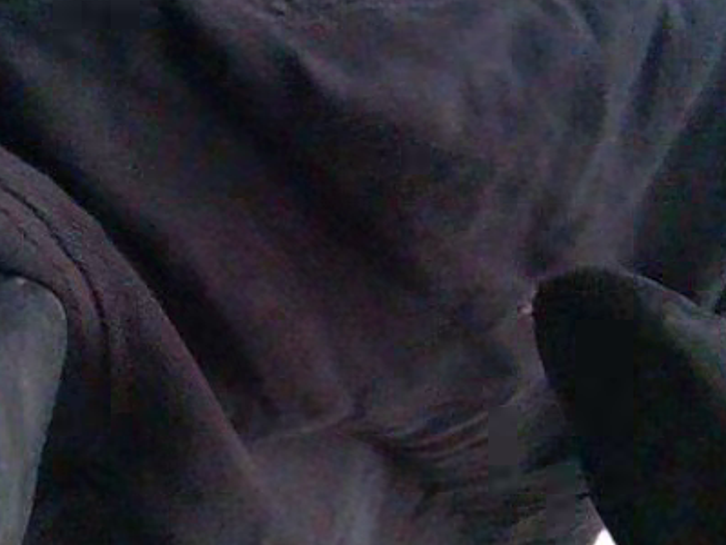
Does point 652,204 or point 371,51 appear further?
point 652,204

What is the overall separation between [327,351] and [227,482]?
30mm

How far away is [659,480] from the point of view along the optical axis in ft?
0.246

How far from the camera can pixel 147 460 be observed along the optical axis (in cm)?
10.9

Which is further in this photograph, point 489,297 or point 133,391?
point 489,297

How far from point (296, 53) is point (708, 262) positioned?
0.379 ft

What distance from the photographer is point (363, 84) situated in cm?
10.3

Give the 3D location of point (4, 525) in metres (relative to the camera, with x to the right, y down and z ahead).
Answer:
(-0.034, 0.024, 0.063)

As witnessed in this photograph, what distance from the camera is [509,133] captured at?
12.3cm

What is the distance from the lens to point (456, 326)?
0.142m

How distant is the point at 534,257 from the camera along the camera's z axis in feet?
0.463

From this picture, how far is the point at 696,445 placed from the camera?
7.2cm

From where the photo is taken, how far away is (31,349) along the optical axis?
0.239 ft

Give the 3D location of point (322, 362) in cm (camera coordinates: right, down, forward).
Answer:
(-0.8, 1.7, 13.2)

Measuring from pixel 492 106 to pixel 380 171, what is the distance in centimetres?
2.4

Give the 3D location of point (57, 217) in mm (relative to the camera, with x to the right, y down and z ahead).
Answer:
(-40, -7, 89)

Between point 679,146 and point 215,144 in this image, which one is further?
point 679,146

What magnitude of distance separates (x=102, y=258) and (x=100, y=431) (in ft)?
0.093

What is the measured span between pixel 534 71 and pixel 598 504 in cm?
7.3

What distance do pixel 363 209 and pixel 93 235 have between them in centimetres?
4.4

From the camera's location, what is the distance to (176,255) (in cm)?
10.7
